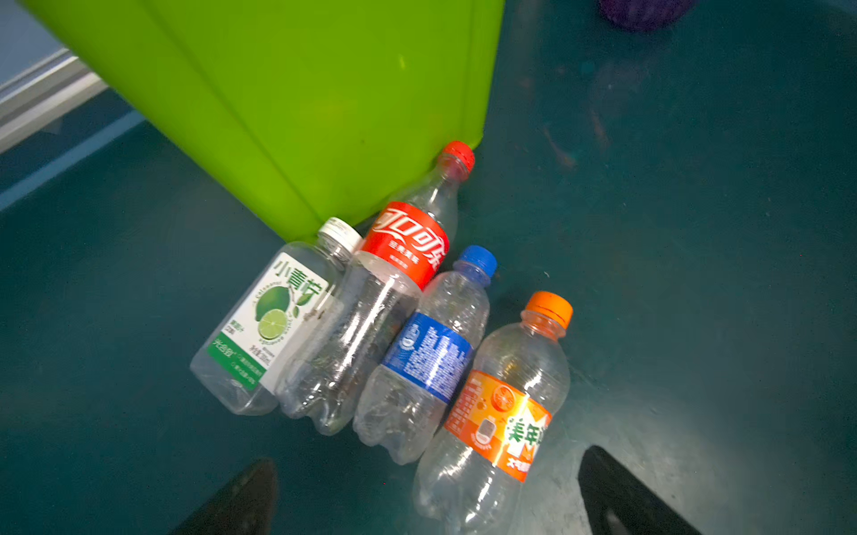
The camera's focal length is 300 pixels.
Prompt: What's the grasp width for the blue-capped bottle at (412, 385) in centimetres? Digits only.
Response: 5

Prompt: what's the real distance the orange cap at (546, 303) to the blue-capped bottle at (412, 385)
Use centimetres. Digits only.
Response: 10

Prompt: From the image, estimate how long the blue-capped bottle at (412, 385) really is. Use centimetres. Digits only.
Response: 15

